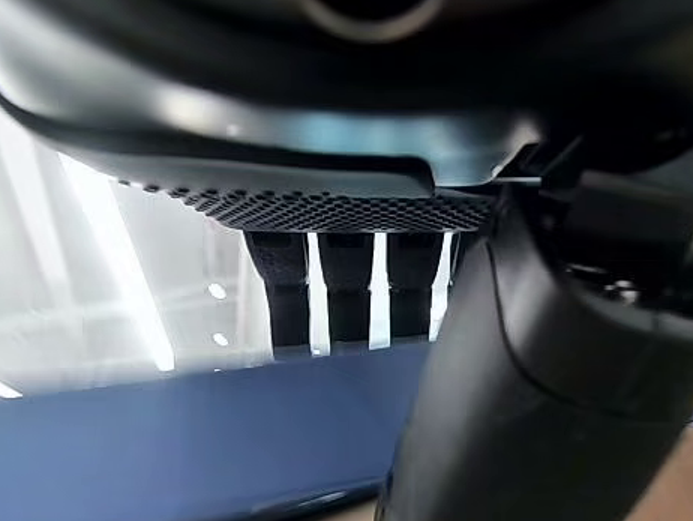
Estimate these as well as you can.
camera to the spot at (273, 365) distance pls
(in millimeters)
~112 mm

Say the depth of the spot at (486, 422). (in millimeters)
~60 mm

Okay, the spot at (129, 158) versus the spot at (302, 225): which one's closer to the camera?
the spot at (129, 158)

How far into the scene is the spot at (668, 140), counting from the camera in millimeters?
~53 mm

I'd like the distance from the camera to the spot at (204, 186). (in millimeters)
~72 mm

